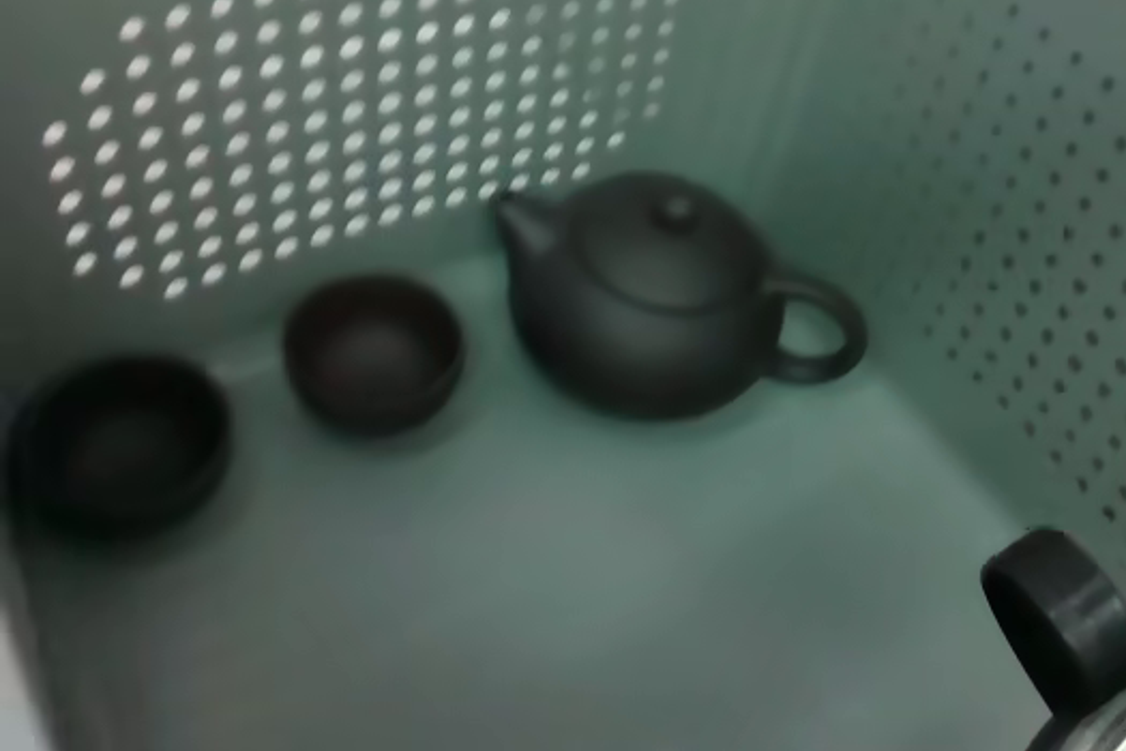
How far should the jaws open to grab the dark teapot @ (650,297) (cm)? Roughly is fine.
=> 8
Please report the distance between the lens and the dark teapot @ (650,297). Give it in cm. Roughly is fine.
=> 36
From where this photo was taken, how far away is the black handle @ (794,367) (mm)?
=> 394
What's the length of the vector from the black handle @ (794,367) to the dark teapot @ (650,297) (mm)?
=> 60
